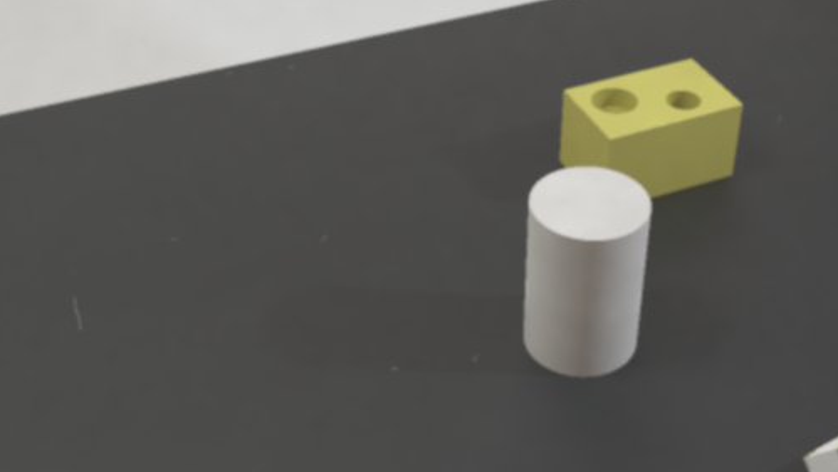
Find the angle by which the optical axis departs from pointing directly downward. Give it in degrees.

51

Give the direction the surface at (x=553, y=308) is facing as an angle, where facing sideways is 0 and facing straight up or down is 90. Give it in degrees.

0

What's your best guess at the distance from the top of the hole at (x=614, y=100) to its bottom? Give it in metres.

0.01

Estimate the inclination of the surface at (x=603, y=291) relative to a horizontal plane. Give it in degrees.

90

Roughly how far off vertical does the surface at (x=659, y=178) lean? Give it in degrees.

0

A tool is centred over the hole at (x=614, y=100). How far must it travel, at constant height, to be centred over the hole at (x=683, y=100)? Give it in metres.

0.04

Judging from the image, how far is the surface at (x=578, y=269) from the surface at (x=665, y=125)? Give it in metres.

0.14

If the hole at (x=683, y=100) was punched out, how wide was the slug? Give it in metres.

0.02

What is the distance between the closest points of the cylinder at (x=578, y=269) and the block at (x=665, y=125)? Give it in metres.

0.07

